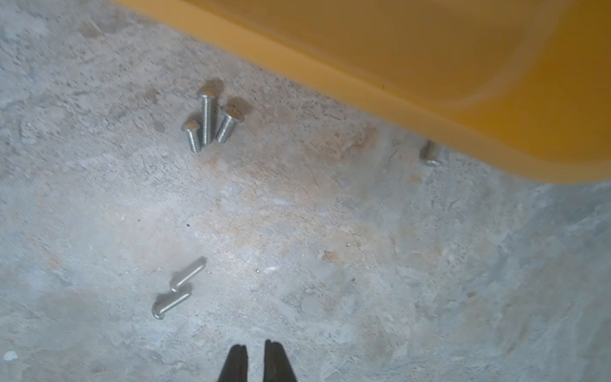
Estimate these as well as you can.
The distance from the surface at <482, 273> to the surface at <530, 277> is 3 centimeters.
The range from the camera to the surface at <98, 206> is 14 centimeters.
Measured from the camera, the surface at <530, 277> is 20 centimeters away.
